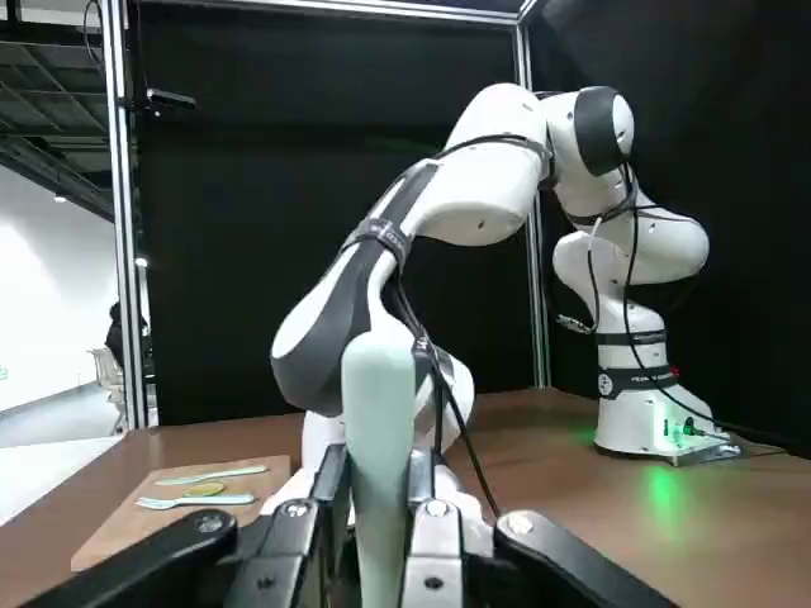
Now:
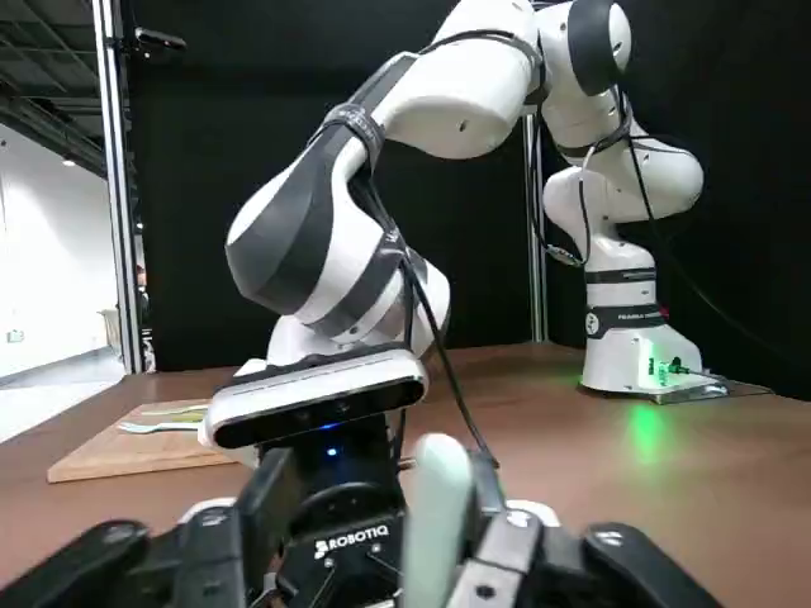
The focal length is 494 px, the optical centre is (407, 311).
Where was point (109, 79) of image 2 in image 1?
[119, 137]
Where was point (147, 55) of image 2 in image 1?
[157, 113]
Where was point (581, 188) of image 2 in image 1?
[589, 256]
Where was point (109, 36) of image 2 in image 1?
[121, 96]
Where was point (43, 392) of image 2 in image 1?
[45, 451]
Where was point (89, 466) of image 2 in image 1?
hidden
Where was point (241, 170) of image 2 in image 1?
[247, 223]
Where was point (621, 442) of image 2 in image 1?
[647, 515]
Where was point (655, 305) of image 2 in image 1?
[667, 367]
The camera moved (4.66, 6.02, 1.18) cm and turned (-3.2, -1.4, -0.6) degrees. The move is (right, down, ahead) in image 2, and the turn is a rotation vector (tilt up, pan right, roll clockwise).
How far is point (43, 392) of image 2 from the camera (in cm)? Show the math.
Match in image 1: (45, 451)
Lens distortion: small
Corrected for the turn = (45, 451) rotated by (3.2, 1.4, 0.6) degrees = (67, 416)
Disparity in x = 67 - 43 = 24 px
Pixels from centre = 67 - 407 = -340 px
Depth = (focal length * move right - pixels from centre * move ahead) / disparity = (494 * 4.66 - (-340) * 1.18) / 24 = (2302.04 - (-401.2)) / 24 = 2703.24 / 24 = 112.6 cm
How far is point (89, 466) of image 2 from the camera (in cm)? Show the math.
Match in image 1: hidden, so can't triangulate
Depth: about 56.4 cm
